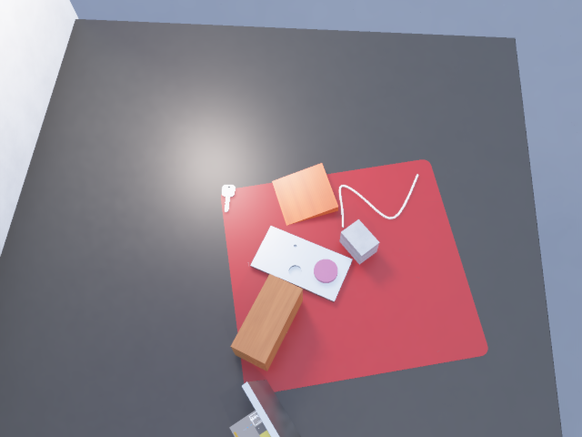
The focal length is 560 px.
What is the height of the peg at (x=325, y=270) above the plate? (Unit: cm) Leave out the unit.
0.8
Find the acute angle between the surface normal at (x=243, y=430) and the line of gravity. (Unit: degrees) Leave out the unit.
0
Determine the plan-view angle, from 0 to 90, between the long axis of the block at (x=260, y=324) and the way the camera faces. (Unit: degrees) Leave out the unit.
29
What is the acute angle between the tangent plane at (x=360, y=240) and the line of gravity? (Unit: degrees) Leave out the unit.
90
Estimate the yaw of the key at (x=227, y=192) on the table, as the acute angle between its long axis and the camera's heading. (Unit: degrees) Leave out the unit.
6
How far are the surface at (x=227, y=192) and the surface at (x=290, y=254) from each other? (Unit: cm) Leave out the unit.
17.3
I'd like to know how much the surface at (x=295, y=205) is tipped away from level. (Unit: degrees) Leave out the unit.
10
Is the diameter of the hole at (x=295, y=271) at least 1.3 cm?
Yes
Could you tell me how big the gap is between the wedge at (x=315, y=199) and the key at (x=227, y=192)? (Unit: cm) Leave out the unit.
7.0
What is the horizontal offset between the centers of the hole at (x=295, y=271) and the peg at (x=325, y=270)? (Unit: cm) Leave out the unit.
5.3
